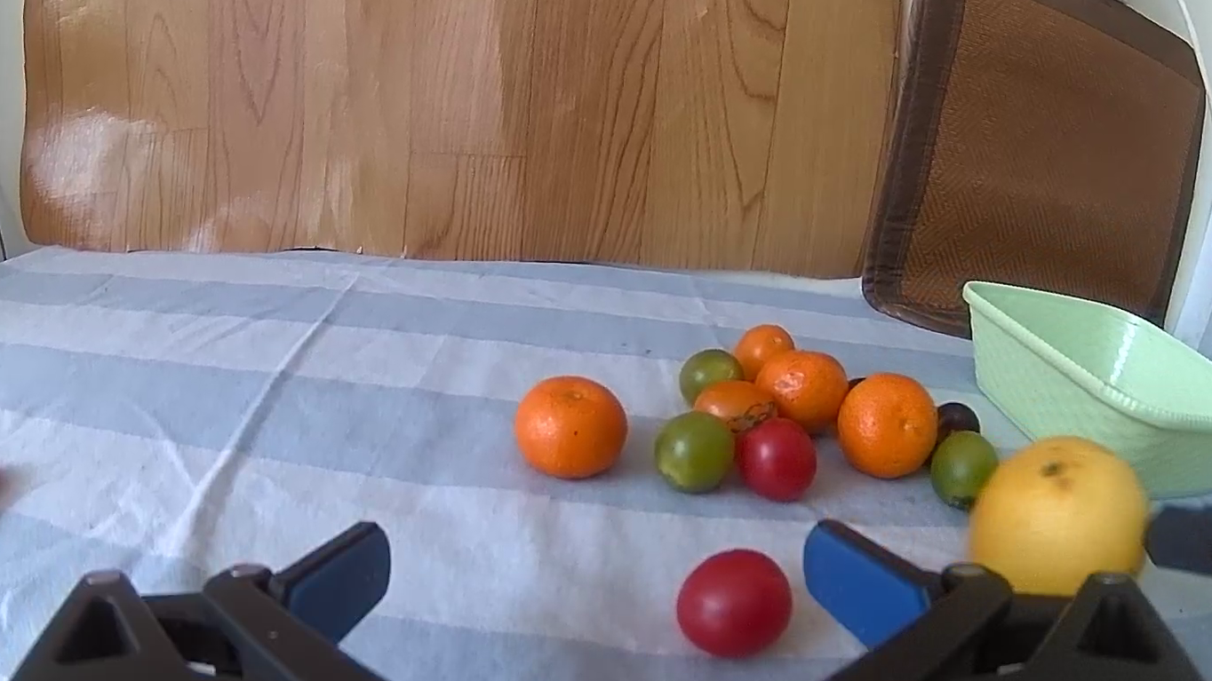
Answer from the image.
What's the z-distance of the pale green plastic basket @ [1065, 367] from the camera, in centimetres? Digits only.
24.0
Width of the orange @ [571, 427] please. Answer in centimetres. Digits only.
3.9
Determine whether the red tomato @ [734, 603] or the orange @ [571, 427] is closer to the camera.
red tomato
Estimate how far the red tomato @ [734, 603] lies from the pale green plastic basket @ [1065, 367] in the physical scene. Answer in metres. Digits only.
0.198
